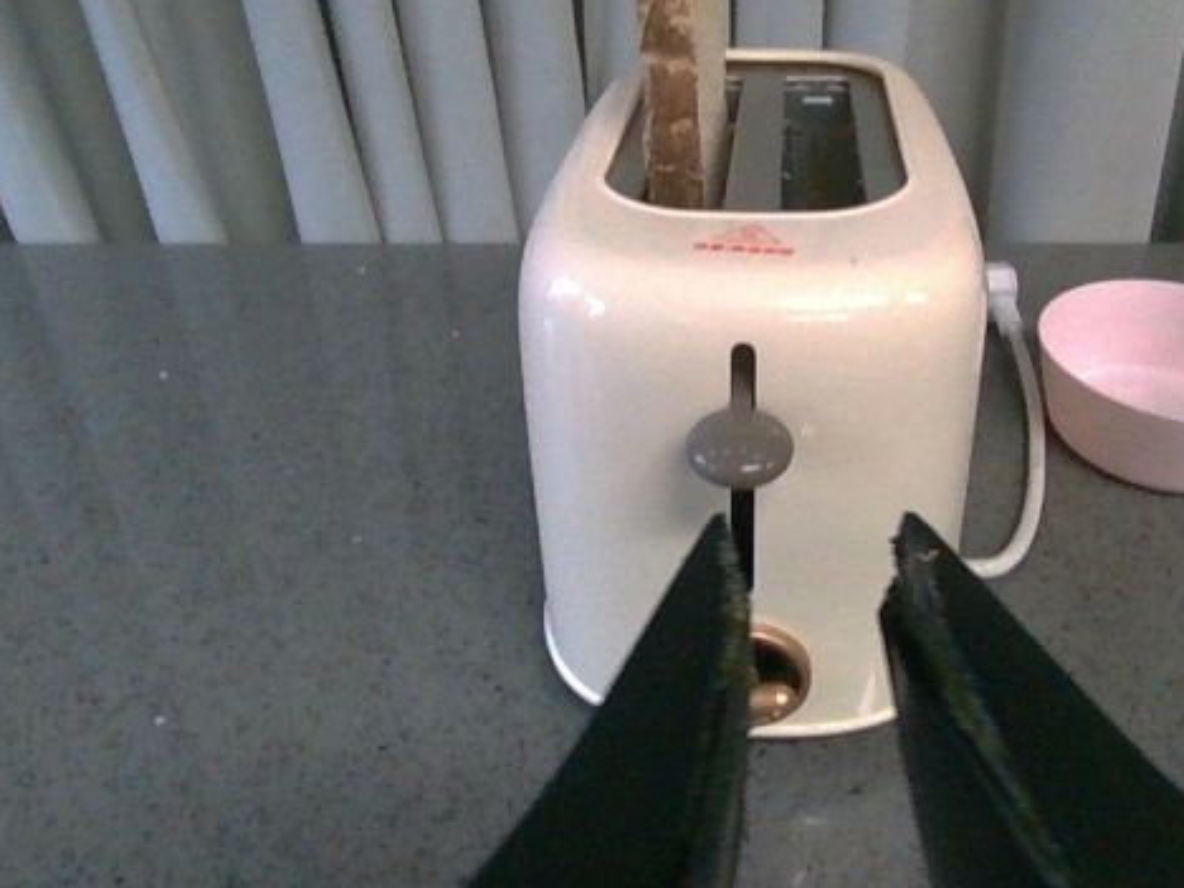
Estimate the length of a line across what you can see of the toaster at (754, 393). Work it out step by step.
Actual size: about 11.6 cm
Edge pixels: (524, 393), (977, 393)
Size in pixels = 977 - 524 = 453 px
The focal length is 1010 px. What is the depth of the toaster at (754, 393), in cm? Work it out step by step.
Depth = focal length * actual size / size in pixels = 1010 * 11.6 / 453 = 25.9 cm
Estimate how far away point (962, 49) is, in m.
0.600
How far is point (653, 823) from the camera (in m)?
0.062
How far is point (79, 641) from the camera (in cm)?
34.6
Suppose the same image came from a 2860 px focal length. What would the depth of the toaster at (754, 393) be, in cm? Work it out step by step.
Depth = focal length * actual size / size in pixels = 2860 * 11.6 / 453 = 73.2 cm
